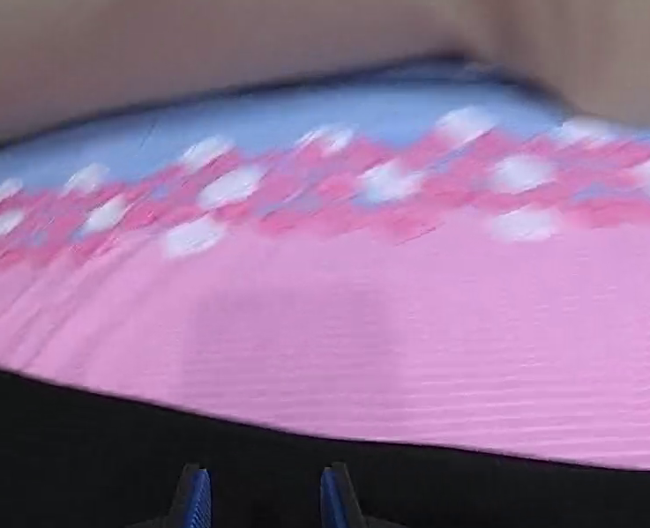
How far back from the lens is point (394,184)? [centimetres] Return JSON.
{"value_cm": 26.6}
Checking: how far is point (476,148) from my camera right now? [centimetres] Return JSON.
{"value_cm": 28.5}
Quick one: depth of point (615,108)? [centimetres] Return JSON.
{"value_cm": 30.2}
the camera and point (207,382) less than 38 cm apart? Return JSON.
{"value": true}
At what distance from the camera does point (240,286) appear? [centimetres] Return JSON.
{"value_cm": 22.3}
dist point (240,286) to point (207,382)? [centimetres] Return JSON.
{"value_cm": 5.2}
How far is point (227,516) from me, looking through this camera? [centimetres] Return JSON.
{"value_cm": 14.4}
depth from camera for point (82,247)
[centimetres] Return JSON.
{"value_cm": 26.5}
